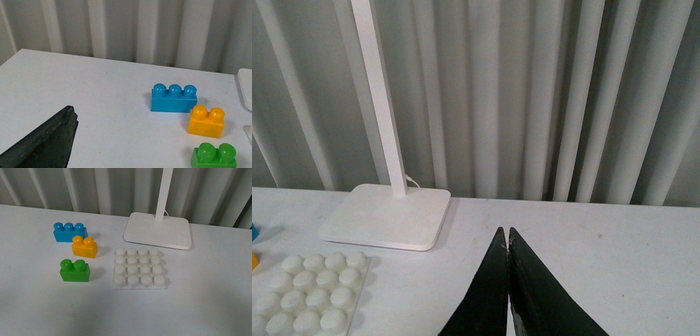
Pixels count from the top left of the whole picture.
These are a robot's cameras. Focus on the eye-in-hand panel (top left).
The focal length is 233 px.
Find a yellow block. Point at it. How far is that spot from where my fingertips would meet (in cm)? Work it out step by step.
Where the fingertips would meet: at (171, 113), depth ≈ 10.2 cm
Yellow block: at (206, 121), depth ≈ 43.9 cm
Ahead = object depth - fingertip depth = 43.9 - 10.2 = 33.7 cm
Right of the fingertips ≈ 10.1 cm
Down from the fingertips ≈ 7.6 cm
Distance = √(ahead² + right² + down²) = √(33.7² + 10.1² + 7.6²) = 36.0 cm
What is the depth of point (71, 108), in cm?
9.5
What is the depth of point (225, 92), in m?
0.59
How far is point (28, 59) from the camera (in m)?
0.66
